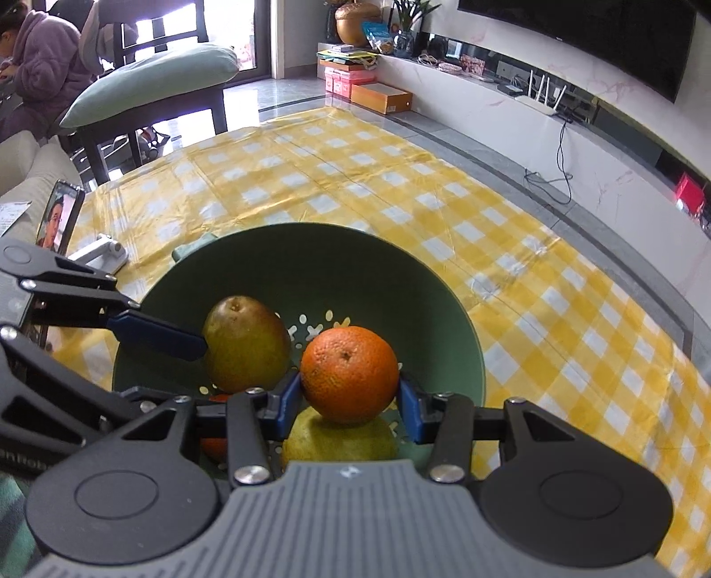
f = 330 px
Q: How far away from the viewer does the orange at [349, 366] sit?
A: 12.8 centimetres.
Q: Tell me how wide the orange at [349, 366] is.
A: 4.0 centimetres.
